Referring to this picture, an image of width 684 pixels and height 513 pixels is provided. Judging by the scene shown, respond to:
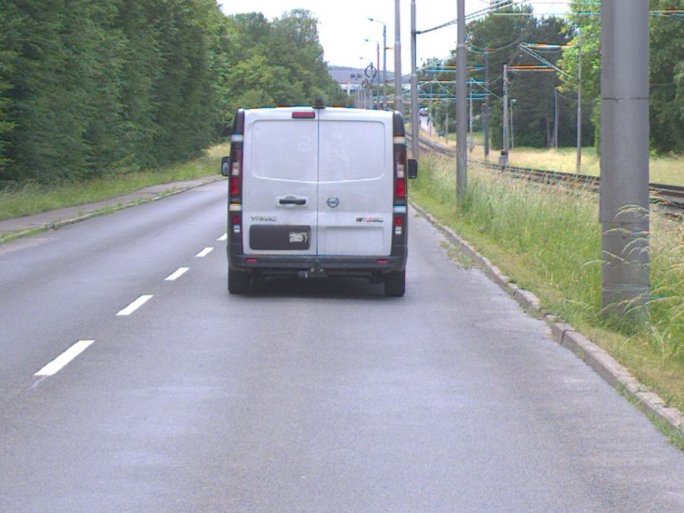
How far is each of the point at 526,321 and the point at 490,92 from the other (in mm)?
29562

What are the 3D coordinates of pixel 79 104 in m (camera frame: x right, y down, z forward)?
(-7.99, -4.62, 77.10)

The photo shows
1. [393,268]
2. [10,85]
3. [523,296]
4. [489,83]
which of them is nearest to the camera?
[393,268]

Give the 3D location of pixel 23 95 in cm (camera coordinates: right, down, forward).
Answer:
(-885, -445, 7015)

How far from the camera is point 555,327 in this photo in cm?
2233

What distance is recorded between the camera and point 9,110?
61.6 meters

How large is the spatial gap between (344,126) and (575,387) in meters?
8.73

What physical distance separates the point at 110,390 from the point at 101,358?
2.56 metres

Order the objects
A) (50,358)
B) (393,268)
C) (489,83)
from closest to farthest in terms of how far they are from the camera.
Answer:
(50,358) < (393,268) < (489,83)

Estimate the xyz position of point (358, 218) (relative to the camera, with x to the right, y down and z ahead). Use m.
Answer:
(0.16, -0.37, 24.81)

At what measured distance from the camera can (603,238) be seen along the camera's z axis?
2719cm

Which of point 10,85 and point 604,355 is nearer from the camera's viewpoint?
point 604,355

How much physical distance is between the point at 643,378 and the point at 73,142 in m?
56.9

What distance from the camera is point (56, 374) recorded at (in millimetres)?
17062

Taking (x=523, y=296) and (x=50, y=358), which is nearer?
(x=50, y=358)

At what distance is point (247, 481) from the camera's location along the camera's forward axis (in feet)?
38.5

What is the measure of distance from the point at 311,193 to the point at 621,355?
696 cm

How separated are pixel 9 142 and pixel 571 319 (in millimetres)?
40240

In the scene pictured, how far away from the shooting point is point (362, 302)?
25687 millimetres

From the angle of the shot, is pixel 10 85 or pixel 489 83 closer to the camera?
pixel 489 83

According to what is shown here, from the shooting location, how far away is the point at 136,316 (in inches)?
900

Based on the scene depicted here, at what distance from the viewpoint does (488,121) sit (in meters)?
52.4

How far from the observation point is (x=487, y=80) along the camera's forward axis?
2060 inches
